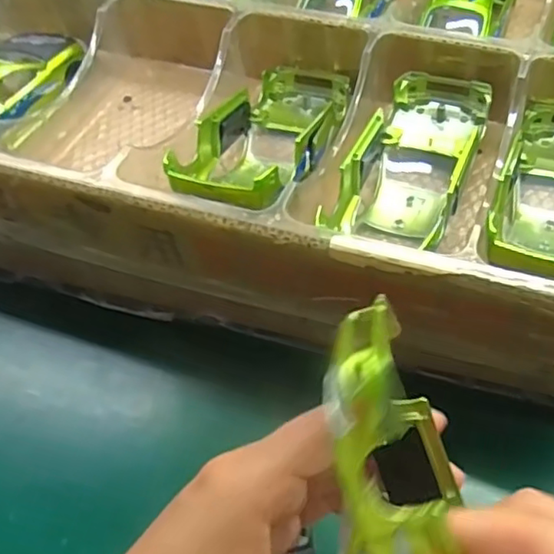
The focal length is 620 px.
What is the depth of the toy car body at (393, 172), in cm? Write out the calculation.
Edges: (435, 76), (376, 237)
Real size ≈ 8.7 cm
Apparent size = sqrt((435 - 376)^2 + (237 - 76)^2) = 171 px
Depth = focal length * real size / apparent size = 620 * 8.7 / 171 = 31.5 cm
